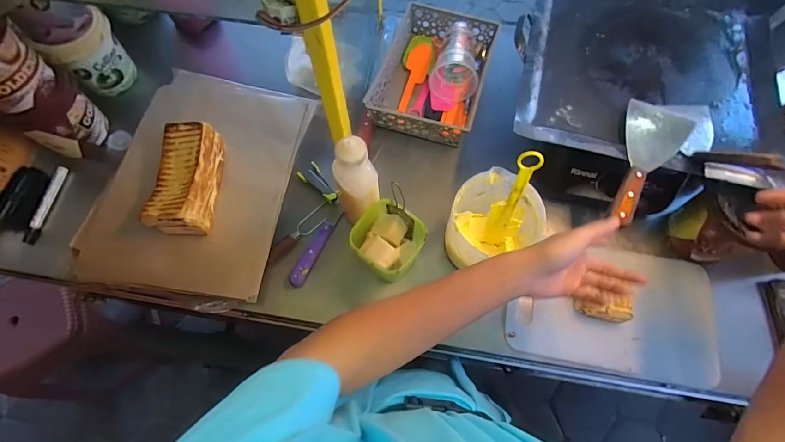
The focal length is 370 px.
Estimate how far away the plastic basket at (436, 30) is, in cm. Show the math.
Endpoints: (447, 9), (411, 135)
True size ≈ 25.8 cm
Apparent size = √((447 - 411)² + (135 - 9)²) = 131 px
Depth = focal length × true size / apparent size = 370 × 25.8 / 131 = 72.9 cm
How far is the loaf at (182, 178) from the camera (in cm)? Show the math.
Endpoints: (200, 122), (173, 235)
True size ≈ 19.2 cm
Apparent size = √((200 - 173)² + (235 - 122)²) = 116 px
Depth = focal length × true size / apparent size = 370 × 19.2 / 116 = 61.2 cm
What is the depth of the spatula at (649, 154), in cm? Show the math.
Endpoints: (643, 101), (623, 226)
True size ≈ 17.9 cm
Apparent size = √((643 - 623)² + (226 - 101)²) = 127 px
Depth = focal length × true size / apparent size = 370 × 17.9 / 127 = 52.1 cm
